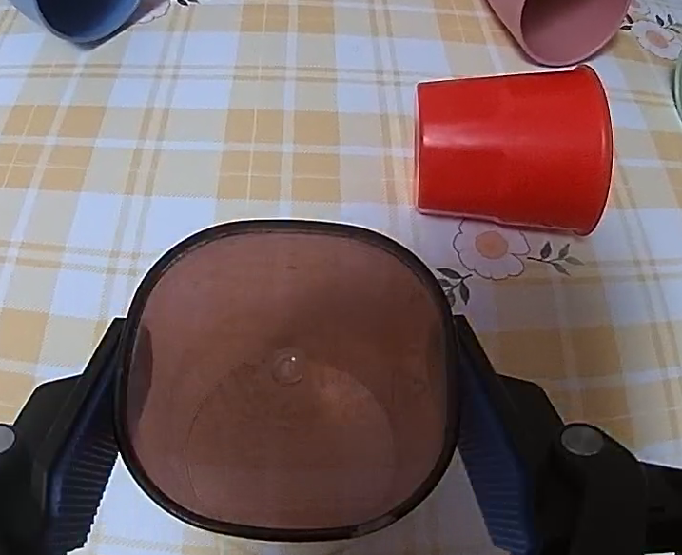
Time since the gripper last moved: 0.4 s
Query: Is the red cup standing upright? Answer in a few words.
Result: No, it's on its side.
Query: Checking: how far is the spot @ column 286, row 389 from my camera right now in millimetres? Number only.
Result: 97
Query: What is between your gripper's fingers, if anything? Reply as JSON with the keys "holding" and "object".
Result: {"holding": true, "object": "translucent brownish container"}
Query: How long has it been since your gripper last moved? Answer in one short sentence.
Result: My gripper last moved 0.4 s ago.
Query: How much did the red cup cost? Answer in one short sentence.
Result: I can't tell the red cup's price from a photo.
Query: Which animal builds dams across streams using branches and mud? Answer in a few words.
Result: The beaver.
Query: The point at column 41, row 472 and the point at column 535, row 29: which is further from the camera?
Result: point at column 535, row 29
